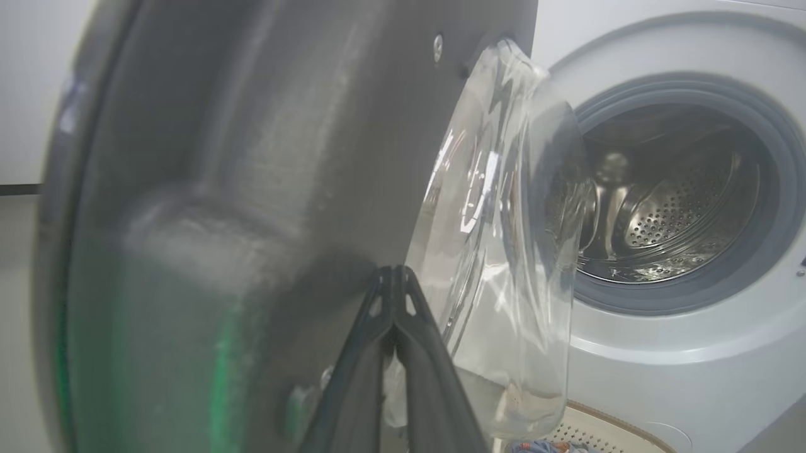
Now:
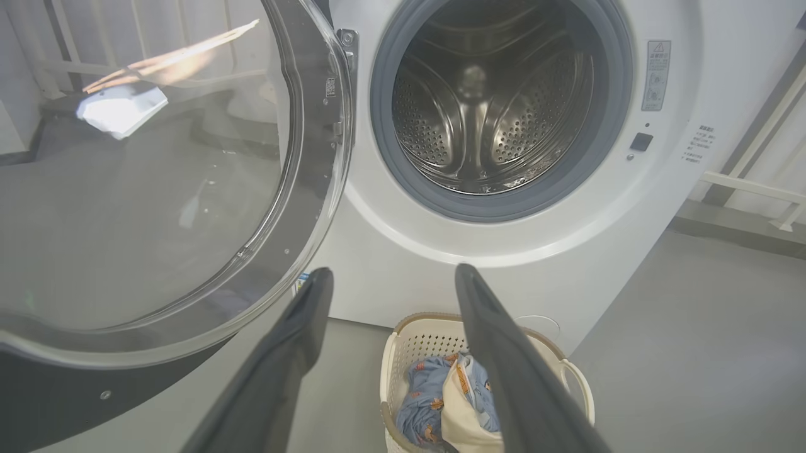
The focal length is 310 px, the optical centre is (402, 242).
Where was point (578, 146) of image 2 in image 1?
[739, 252]
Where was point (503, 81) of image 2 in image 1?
[646, 168]
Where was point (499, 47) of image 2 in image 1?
[646, 138]
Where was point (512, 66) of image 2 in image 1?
[659, 156]
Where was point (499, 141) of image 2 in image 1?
[635, 225]
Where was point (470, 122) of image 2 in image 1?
[605, 204]
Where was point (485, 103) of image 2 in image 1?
[624, 188]
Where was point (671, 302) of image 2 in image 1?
out of view
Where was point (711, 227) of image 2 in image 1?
out of view
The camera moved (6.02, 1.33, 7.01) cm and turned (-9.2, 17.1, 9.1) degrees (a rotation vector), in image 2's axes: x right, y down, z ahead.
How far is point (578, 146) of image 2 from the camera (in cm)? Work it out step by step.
Same point in image 1: (739, 252)
Lens distortion: too large to triangulate
Depth by eye: about 43.1 cm
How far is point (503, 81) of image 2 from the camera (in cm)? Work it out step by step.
Same point in image 1: (646, 168)
Lens distortion: small
Corrected for the turn = (646, 168) rotated by (9.2, -17.1, -9.1) degrees = (515, 102)
Disparity in y = 102 - 81 = 21 px
Pixels from centre = 102 - 242 = -140 px
Depth = (focal length * move down - pixels from centre * move ahead) / disparity = (310 * 1.33 - (-140) * 7.01) / 21 = (412.3 - (-981.4)) / 21 = 1393.7 / 21 = 66.4 cm
